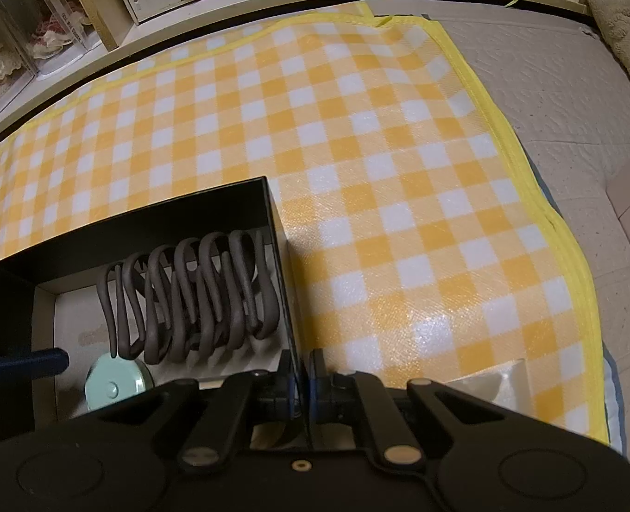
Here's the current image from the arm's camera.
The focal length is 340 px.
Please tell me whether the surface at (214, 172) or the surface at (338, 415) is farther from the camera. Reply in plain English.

Of the surface at (214, 172) and the surface at (338, 415), the camera is farther from the surface at (214, 172).

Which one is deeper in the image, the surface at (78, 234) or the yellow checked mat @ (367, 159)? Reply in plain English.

Of the two, the yellow checked mat @ (367, 159) and the surface at (78, 234), the farther is the yellow checked mat @ (367, 159).

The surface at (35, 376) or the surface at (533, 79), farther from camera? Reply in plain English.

Between the surface at (35, 376) and the surface at (533, 79), the object deeper in the scene is the surface at (533, 79).

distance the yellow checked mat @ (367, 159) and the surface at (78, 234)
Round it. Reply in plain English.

distance from the yellow checked mat @ (367, 159) to the surface at (78, 234) is roughly 0.18 m

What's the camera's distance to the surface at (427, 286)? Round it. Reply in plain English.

In this image, the depth of the surface at (427, 286) is roughly 0.18 m.

